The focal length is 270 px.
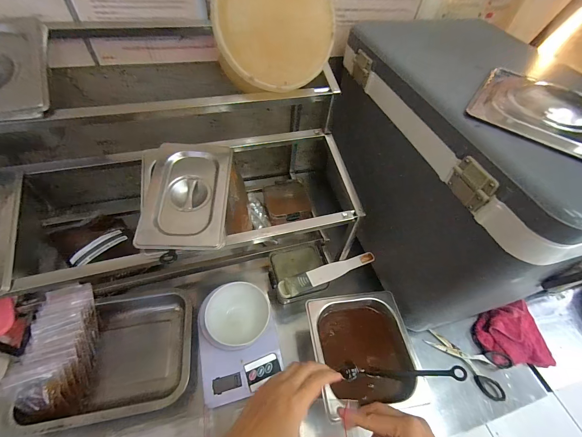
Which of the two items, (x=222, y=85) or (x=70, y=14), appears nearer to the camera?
(x=70, y=14)

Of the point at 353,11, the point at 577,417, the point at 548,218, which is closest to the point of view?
the point at 548,218

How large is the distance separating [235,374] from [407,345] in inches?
11.40

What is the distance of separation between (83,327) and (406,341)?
0.543 meters

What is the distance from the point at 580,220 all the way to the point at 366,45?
1.258 feet

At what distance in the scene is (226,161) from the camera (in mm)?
431

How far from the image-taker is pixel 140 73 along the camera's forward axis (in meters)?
0.510

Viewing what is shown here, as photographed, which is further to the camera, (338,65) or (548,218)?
(338,65)

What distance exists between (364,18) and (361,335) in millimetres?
604

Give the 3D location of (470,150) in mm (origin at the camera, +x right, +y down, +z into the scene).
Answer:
(207, -78, 314)

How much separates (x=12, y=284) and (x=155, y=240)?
17.0 centimetres

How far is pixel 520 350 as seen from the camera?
0.520m

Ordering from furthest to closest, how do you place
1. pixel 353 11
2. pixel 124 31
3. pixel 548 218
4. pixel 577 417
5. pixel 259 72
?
pixel 577 417 → pixel 353 11 → pixel 124 31 → pixel 259 72 → pixel 548 218

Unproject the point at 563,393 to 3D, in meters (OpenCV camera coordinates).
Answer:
(1.220, 0.783, 1.218)

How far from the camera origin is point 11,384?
0.413 meters

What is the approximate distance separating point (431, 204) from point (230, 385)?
0.495 meters

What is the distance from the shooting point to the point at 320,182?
31.39 inches

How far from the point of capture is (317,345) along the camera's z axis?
432 millimetres

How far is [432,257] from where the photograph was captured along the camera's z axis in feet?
1.815

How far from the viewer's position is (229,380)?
459 millimetres

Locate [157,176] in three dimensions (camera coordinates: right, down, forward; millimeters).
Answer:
(-201, -63, 410)

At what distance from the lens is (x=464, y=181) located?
12.57 inches
